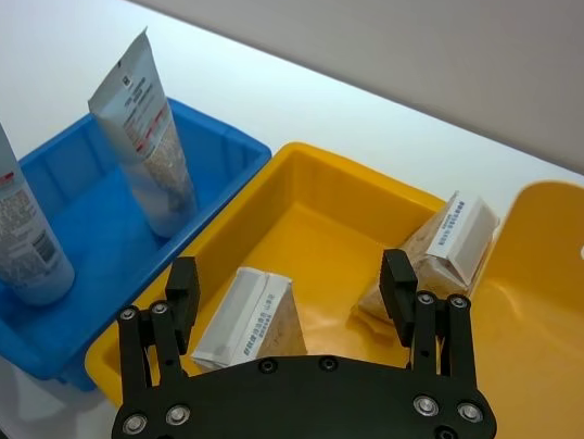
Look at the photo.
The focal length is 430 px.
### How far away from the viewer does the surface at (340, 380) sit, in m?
about 0.115 metres

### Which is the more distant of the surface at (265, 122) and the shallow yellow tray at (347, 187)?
the surface at (265, 122)

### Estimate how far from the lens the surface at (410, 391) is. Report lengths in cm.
about 11.1 centimetres

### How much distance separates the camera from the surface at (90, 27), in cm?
about 60.2 centimetres

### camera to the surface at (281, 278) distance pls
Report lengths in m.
about 0.235 metres

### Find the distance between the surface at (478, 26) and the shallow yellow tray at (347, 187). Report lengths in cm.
about 23.5 centimetres

